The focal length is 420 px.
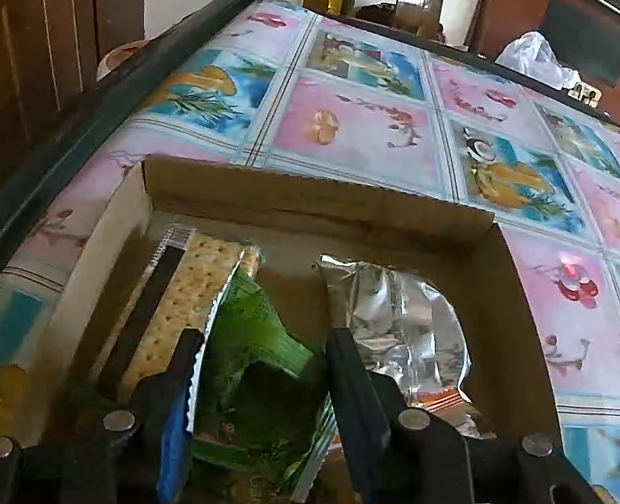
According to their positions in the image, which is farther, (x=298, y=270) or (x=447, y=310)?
(x=298, y=270)

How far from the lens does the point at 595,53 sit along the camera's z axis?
1318mm

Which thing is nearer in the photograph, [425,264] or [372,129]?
[425,264]

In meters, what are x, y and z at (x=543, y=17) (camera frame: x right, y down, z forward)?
(0.947, -0.892, 1.254)

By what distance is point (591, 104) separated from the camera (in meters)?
1.487

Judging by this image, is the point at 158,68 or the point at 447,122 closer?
the point at 158,68

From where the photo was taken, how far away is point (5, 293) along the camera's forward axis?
16.7 centimetres

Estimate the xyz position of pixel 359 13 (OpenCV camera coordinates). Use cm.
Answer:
(19.4, -84.2, 129.9)

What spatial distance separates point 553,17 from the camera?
124.5 centimetres

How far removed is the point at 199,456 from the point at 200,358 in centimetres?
3.6

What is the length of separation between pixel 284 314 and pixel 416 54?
0.434 metres

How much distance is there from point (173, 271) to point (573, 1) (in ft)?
5.895

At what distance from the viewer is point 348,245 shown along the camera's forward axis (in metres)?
0.232

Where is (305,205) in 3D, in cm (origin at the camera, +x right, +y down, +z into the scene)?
(-0.2, -2.5, 22.0)

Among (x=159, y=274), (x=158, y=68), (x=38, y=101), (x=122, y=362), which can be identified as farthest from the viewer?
(x=38, y=101)

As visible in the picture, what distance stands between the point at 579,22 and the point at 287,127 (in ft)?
5.497

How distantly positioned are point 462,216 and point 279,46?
0.286 metres

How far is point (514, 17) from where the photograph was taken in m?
1.278

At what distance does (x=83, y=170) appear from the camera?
232 mm

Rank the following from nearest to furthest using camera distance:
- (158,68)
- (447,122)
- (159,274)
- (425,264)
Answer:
(159,274), (425,264), (158,68), (447,122)

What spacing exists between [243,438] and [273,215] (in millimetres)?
137

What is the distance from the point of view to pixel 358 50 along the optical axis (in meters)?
0.449

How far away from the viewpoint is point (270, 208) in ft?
0.727
